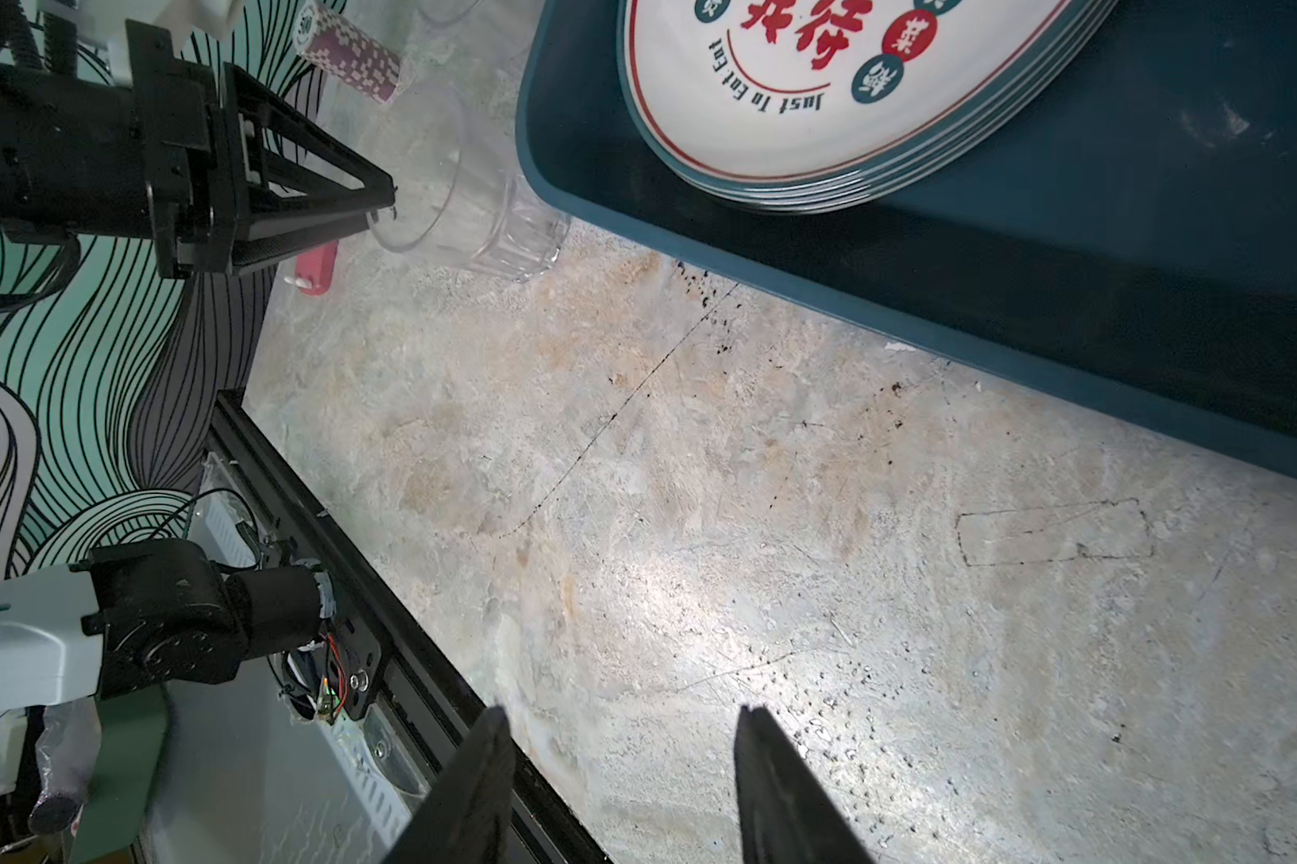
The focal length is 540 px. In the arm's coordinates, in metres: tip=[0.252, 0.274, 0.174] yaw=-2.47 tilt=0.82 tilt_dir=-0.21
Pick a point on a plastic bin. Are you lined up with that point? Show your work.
Plastic bin: pixel (1125, 256)
Going straight down, the gripper lands at: (614, 736)
Offset right in the picture: about 0.104 m
Offset up in the picture: about 0.114 m
Picture right, in the arm's axes = (cos(yaw), sin(yaw)) = (cos(-2.47), sin(-2.47)) = (-0.783, -0.622)
Picture up, in the arm's axes = (-sin(yaw), cos(yaw)) = (0.622, -0.783)
Move = offset right * picture right + offset up * picture up = 0.104 * (-0.783, -0.622) + 0.114 * (0.622, -0.783) = (-0.011, -0.154) m
New position = tip + move = (0.252, 0.274) + (-0.011, -0.154) = (0.241, 0.120) m
Length of the move = sqrt((-0.011)^2 + (-0.154)^2) = 0.154 m
Lined up (within 0.02 m)? 0.154 >= 0.02, so no
